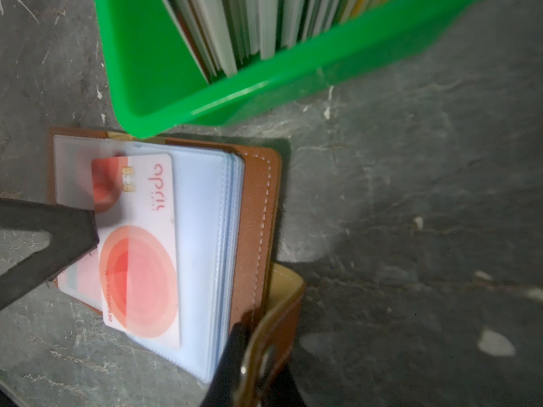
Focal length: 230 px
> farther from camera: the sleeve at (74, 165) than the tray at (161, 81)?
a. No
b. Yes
b.
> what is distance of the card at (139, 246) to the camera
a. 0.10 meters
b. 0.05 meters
a.
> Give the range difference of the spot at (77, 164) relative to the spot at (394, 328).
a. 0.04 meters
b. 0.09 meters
a.
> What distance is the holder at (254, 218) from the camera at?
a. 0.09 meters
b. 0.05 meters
a.
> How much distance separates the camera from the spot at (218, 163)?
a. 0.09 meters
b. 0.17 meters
a.
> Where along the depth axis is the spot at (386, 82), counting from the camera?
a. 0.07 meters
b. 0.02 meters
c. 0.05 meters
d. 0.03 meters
a.
